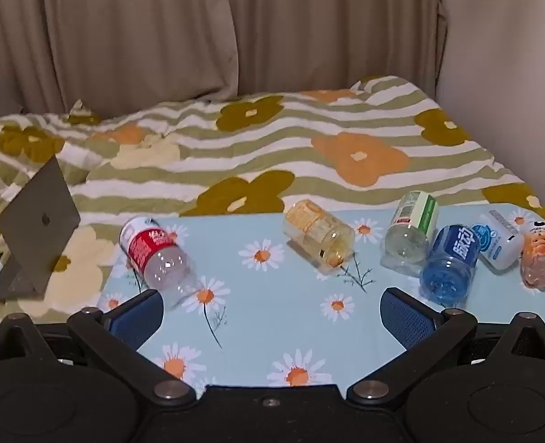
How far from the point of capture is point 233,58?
4.107 feet

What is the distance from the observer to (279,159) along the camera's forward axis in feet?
3.048

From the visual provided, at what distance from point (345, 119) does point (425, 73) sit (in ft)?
1.977

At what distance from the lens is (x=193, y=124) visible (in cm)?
120.7

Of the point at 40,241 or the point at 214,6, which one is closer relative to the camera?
the point at 40,241

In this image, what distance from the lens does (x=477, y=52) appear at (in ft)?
3.380

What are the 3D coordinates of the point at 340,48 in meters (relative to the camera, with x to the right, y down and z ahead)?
(0.322, -0.811, 1.422)

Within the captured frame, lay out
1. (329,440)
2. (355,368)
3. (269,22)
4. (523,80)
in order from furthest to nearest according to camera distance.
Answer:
(269,22) → (523,80) → (355,368) → (329,440)

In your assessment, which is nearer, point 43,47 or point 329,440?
point 329,440

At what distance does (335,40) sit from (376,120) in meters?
0.523

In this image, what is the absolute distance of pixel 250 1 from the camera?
121.4cm

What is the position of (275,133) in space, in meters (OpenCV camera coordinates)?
(0.009, -0.276, 1.043)

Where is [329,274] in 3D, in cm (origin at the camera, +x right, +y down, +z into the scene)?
(7.3, 6.8, 42.5)

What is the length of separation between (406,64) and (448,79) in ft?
0.748

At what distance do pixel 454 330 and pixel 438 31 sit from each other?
1587 millimetres

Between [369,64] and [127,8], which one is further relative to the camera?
[369,64]

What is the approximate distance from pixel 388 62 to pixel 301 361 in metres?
1.575

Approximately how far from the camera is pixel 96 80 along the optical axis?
4.552 ft

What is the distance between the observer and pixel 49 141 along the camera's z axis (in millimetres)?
965

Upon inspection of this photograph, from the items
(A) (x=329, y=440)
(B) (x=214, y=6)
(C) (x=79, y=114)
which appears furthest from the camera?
(C) (x=79, y=114)

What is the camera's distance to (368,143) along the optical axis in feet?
3.360

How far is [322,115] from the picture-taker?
1.159m

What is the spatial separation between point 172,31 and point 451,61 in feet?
3.989
